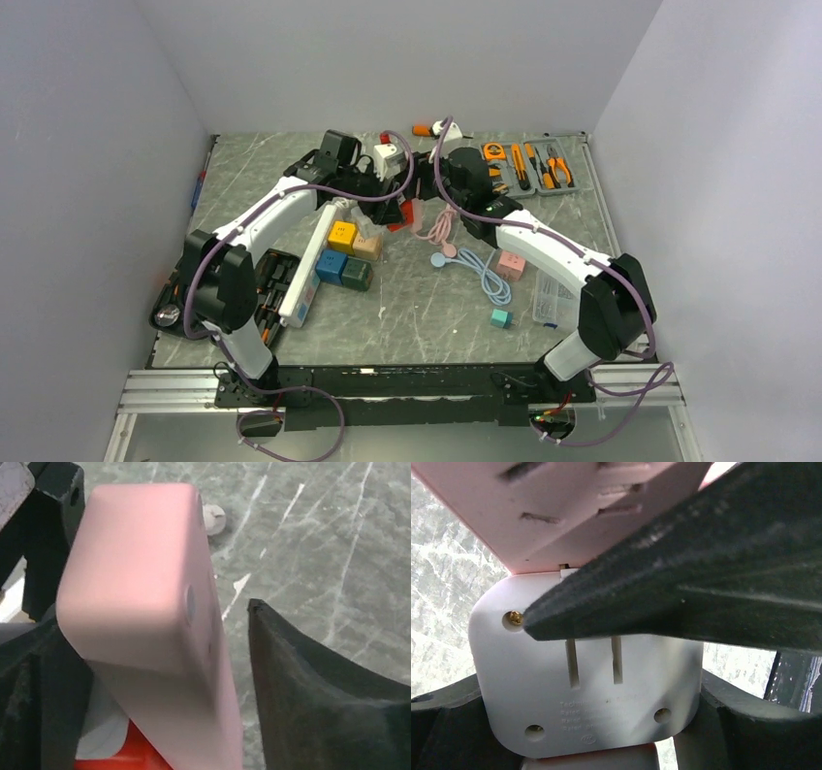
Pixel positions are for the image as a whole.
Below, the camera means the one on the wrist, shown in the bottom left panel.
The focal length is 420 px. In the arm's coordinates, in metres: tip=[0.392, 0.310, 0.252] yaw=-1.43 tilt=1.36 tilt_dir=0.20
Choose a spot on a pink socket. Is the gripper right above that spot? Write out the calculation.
Pink socket: pixel (143, 595)
Where the gripper would land: (172, 607)
Error right in the picture ≈ 0.012 m (as if seen from straight overhead; perspective puts the point's pixel left of the landing spot)
Error up in the picture ≈ -0.019 m (as if seen from straight overhead; perspective puts the point's pixel above the landing spot)
Picture right, in the arm's axes = (cos(yaw), sin(yaw)) = (cos(-1.43), sin(-1.43)) = (0.140, -0.990)
Picture up, in the arm's axes = (-sin(yaw), cos(yaw)) = (0.990, 0.140)
Move = error right × picture right + error up × picture up = 0.012 × (0.140, -0.990) + (-0.019) × (0.990, 0.140) = (-0.017, -0.015) m
Target = tip + move = (0.392, 0.310) + (-0.017, -0.015) = (0.375, 0.295) m
Distance to move = √((-0.017)² + (-0.015)²) = 0.023 m
Lined up (within 0.02 m)? 0.023 ≥ 0.02, so no
